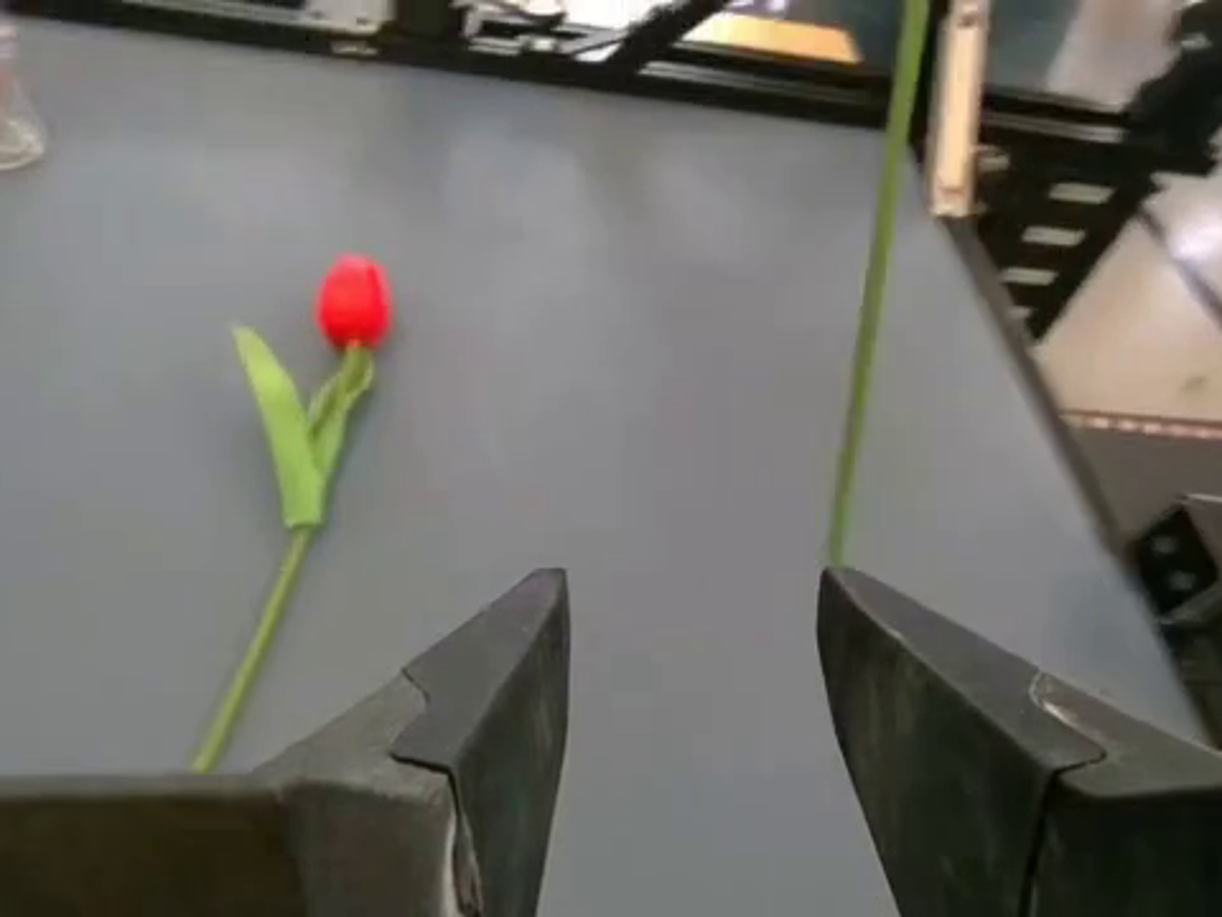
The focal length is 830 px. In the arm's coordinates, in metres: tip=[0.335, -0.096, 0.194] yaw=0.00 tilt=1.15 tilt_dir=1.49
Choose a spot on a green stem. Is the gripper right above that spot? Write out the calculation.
Green stem: at (230, 709)
Going straight down, the gripper lands: below the picture
Error right in the picture ≈ -0.109 m
Error up in the picture ≈ 0.073 m
Picture right, in the arm's axes = (cos(yaw), sin(yaw)) = (cos(0.00), sin(0.00)) = (1.000, 0.000)
Picture up, in the arm's axes = (-sin(yaw), cos(yaw)) = (0.000, 1.000)
Move = error right × picture right + error up × picture up = -0.109 × (1.000, 0.000) + 0.073 × (0.000, 1.000) = (-0.109, 0.073) m
Goal = tip + move = (0.335, -0.096) + (-0.109, 0.073) = (0.226, -0.023) m
Length of the move = √((-0.109)² + 0.073²) = 0.131 m
Lined up (within 0.02 m)? 0.131 ≥ 0.02, so no
